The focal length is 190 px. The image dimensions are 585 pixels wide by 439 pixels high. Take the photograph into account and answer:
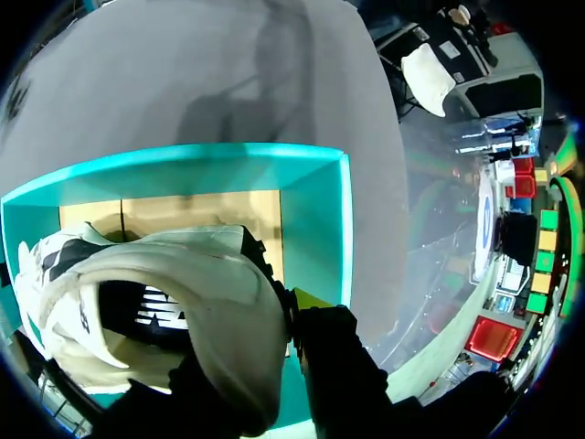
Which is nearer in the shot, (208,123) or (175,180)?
(175,180)

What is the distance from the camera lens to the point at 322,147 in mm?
118

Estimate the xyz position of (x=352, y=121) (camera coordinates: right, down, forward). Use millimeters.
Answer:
(116, -170, 293)

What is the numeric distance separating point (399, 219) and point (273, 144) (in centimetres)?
33.8

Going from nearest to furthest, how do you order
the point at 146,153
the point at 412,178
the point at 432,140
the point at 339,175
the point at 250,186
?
the point at 146,153 → the point at 339,175 → the point at 250,186 → the point at 412,178 → the point at 432,140

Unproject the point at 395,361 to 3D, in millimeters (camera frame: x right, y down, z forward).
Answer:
(1366, 1777, 1616)

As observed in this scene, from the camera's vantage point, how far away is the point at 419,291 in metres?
1.570

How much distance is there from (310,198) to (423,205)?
72.66 inches

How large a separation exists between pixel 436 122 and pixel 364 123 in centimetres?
241.6

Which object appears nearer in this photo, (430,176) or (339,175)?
(339,175)

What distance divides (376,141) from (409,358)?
3.045m

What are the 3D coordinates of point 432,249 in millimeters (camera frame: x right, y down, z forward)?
(1569, 324, 1606)

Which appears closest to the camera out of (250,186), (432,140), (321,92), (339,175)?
(339,175)

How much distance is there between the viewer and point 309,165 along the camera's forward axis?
0.141 m

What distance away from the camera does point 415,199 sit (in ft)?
4.705

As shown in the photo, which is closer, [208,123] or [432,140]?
[208,123]

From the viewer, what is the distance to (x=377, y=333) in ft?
1.146

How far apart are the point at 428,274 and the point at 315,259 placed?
2173 millimetres

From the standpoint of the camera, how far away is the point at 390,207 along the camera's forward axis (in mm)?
332

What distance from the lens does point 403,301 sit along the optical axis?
1.473m

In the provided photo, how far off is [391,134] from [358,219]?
0.203 meters

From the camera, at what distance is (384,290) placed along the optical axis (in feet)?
1.118

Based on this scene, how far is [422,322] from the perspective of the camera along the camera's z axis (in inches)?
67.40
